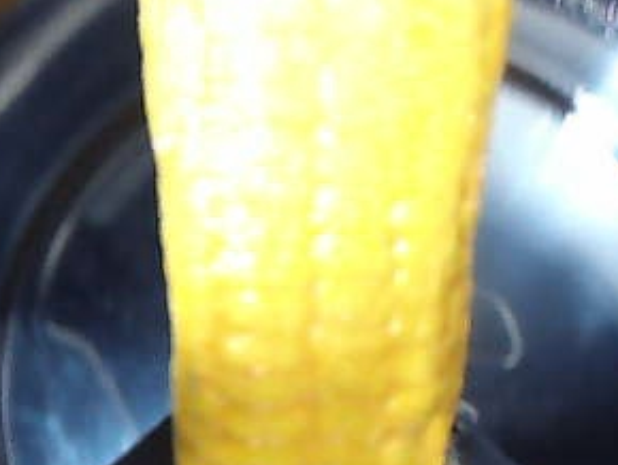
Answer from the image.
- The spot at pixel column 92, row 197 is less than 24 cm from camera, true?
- yes
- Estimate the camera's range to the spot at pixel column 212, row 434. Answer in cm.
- 10.5 cm
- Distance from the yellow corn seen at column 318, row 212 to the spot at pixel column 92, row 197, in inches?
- 3.9 in
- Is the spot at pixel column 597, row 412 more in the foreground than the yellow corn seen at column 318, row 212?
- no
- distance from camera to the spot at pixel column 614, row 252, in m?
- 0.173 m
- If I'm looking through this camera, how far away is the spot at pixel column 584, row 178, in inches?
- 6.8 in
